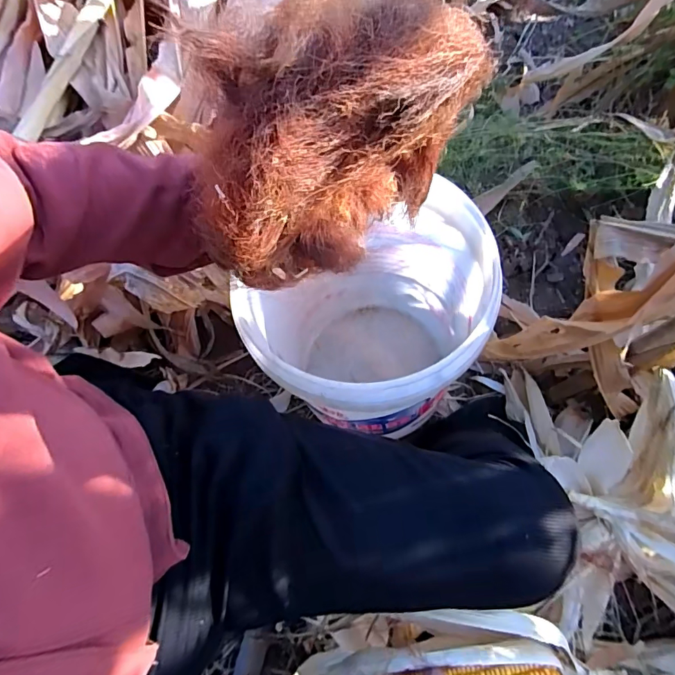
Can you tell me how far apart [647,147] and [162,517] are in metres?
0.80

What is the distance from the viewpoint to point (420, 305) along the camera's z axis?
81.2 cm

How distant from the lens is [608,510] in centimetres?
54.1

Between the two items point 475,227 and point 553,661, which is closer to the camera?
point 553,661

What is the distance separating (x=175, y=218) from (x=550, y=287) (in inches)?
29.96

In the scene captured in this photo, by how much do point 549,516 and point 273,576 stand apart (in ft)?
0.69

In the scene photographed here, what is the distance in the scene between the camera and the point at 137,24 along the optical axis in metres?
0.71

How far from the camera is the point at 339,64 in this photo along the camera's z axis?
9.95 inches

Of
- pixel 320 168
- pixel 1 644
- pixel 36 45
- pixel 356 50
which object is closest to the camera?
pixel 1 644

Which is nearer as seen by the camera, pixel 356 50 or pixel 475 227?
pixel 356 50

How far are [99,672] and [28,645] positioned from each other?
4.0cm

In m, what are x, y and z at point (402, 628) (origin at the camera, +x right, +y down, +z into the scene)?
(0.072, 0.306, 0.484)

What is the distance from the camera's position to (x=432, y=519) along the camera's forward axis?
1.081ft

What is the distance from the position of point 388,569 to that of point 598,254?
328mm

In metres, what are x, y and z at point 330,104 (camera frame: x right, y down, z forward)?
(-0.003, -0.143, 0.263)

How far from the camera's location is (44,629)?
20.1 cm

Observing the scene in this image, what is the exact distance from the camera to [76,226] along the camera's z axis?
1.164 feet

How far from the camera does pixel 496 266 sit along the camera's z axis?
0.49 meters

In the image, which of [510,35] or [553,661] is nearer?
[553,661]

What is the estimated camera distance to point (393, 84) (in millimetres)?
267

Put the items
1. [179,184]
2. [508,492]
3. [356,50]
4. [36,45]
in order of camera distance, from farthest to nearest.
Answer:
[36,45]
[179,184]
[508,492]
[356,50]

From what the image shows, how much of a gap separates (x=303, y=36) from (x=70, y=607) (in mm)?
315

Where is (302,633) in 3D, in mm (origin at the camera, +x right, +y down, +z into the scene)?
(-45, 414, 661)
